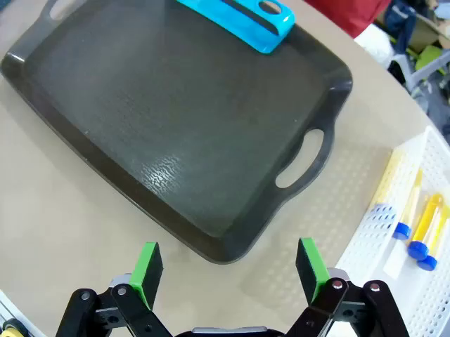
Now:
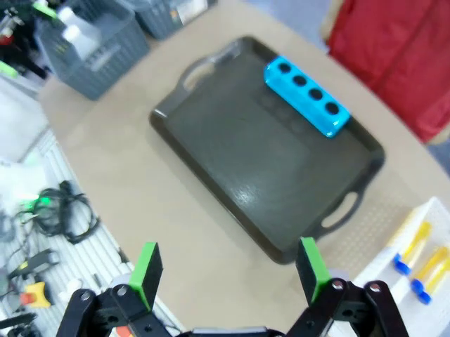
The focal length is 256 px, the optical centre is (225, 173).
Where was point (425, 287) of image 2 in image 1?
[429, 249]
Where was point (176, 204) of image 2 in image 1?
[41, 189]
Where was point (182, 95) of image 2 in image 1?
[47, 28]
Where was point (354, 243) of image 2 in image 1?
[328, 206]
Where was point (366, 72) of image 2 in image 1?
out of view
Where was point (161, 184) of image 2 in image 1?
[19, 161]
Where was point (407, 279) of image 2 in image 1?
[403, 243]
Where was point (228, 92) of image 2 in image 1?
[111, 12]
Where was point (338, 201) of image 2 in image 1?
[294, 146]
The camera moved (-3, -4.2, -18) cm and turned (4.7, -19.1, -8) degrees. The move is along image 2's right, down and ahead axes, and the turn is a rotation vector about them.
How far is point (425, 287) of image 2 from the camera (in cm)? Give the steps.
Same point in image 1: (429, 249)
Lens distortion: too large to triangulate
Depth ≈ 33.2 cm
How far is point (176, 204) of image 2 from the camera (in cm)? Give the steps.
Same point in image 1: (41, 189)
Lens distortion: too large to triangulate
Depth ≈ 47.5 cm
